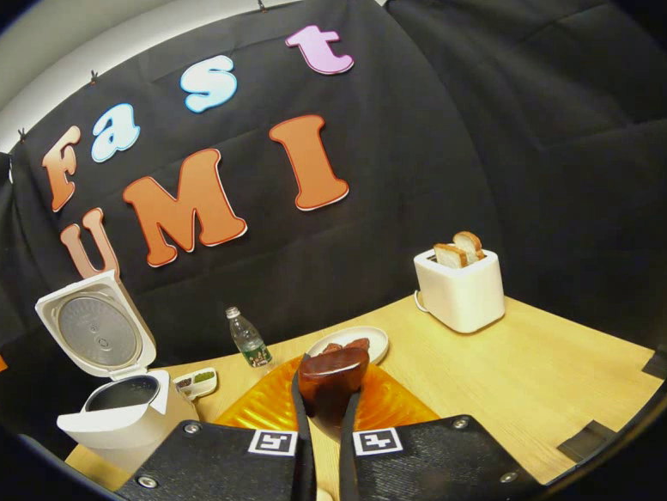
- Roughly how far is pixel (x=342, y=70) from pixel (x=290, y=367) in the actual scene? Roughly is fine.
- 94 centimeters.
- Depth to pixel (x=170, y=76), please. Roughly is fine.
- 64 centimeters.
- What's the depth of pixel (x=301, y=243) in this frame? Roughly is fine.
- 80 centimeters.
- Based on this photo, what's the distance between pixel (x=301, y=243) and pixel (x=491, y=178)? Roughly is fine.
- 67 centimeters.
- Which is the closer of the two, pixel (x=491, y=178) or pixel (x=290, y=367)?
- Pixel (x=290, y=367).
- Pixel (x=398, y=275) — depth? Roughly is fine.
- 84 centimeters.
